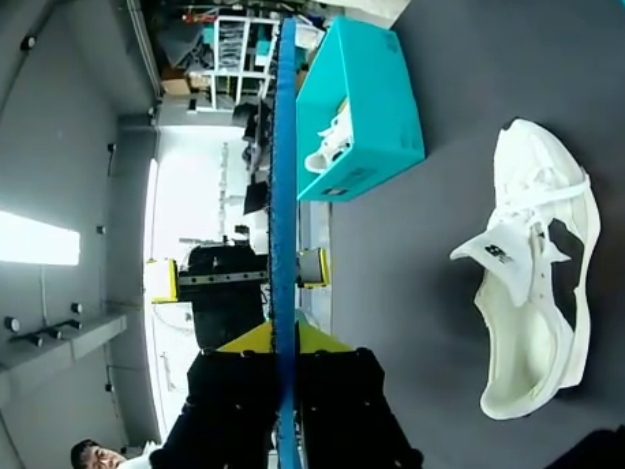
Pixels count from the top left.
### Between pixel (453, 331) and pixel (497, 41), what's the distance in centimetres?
41.6cm

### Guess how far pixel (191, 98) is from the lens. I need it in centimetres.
439.5cm

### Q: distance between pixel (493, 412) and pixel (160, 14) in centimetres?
398.7cm

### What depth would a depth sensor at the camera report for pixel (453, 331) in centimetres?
37.9cm

